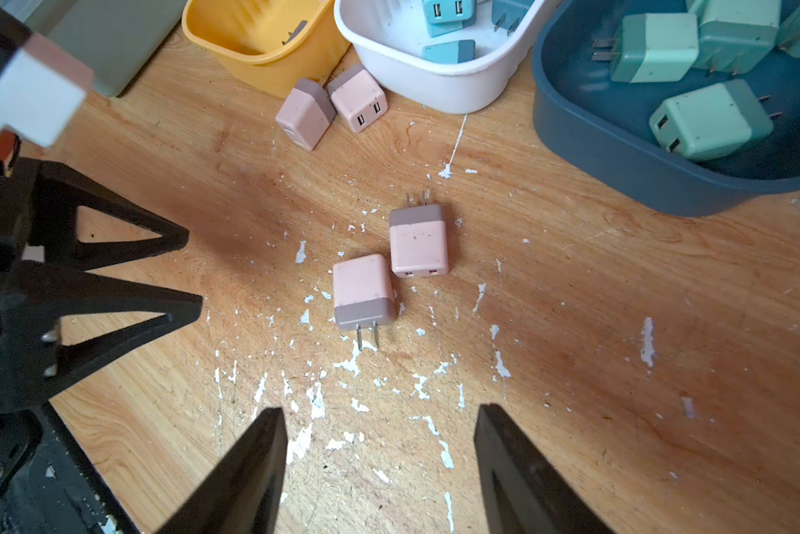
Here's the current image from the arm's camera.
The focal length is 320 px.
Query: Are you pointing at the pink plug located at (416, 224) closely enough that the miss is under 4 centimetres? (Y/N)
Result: Y
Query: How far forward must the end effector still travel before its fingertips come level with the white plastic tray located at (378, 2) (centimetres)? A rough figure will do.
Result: Roughly 31 centimetres ahead of the tips.
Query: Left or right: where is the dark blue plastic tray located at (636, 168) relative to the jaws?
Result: Pretty sure it's right.
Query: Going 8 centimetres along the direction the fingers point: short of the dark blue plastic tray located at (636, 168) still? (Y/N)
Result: Y
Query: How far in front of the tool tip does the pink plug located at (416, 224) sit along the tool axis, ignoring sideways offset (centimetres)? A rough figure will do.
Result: Looks like 15 centimetres.
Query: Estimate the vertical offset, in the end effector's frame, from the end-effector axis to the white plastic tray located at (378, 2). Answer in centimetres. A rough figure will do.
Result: The up/down offset of the white plastic tray located at (378, 2) from the tool axis, in gripper coordinates, is 14 centimetres up.
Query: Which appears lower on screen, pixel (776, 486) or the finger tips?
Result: Pixel (776, 486) is lower in the picture.
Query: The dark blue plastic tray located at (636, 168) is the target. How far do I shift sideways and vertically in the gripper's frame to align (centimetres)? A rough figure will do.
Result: Move 15 centimetres to the right and 4 centimetres up.
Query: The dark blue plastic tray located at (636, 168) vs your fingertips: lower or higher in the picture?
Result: The dark blue plastic tray located at (636, 168) is higher in the picture.
